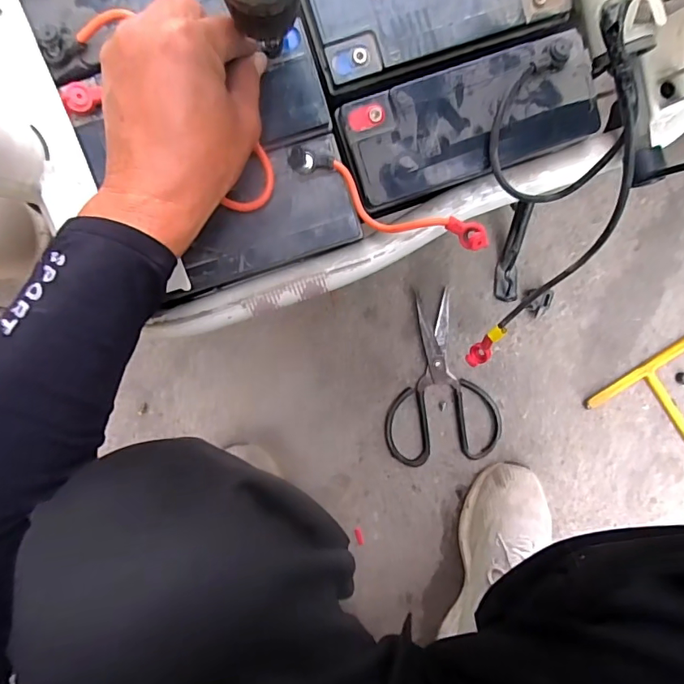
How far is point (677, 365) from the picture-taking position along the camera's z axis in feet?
2.010

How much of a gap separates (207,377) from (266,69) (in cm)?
38.2

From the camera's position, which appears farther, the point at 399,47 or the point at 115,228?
the point at 399,47

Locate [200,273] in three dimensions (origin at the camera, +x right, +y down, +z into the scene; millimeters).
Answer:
(-99, -48, 339)

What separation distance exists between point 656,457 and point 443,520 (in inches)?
11.24

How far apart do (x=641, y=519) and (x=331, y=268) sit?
532 mm

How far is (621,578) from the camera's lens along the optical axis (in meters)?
0.269

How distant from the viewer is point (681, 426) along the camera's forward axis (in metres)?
0.612

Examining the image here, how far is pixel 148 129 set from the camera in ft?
0.796

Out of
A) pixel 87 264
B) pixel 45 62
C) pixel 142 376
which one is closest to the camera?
pixel 87 264

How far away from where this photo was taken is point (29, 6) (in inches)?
11.80

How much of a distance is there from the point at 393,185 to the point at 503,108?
0.300 ft

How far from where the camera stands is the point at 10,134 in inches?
11.49

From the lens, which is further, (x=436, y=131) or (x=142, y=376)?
(x=142, y=376)

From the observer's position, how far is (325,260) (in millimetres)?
371

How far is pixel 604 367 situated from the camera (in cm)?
61.3

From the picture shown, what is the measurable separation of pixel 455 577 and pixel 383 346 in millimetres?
296

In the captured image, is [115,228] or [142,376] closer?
[115,228]

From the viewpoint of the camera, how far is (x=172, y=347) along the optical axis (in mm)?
599

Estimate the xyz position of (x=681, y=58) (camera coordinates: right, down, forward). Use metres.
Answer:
(0.254, -0.212, 0.358)

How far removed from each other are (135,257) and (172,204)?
0.036 m

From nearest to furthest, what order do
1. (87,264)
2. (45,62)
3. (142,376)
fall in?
(87,264) < (45,62) < (142,376)

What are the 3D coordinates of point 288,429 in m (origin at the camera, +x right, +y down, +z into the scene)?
(-0.067, 0.109, 0.603)
